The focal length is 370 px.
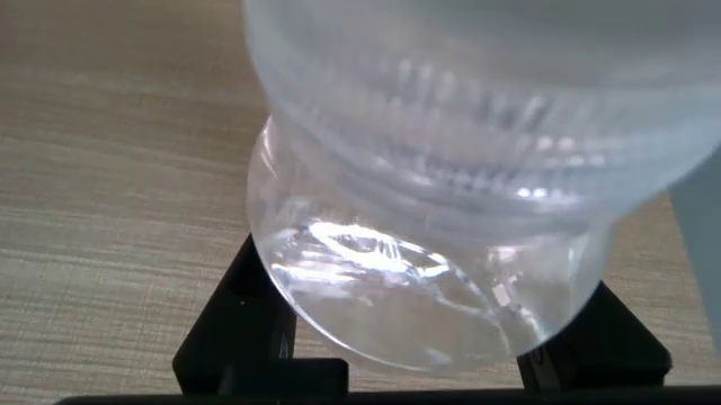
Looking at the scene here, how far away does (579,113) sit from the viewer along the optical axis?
0.24 metres

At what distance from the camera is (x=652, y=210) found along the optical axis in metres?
0.26
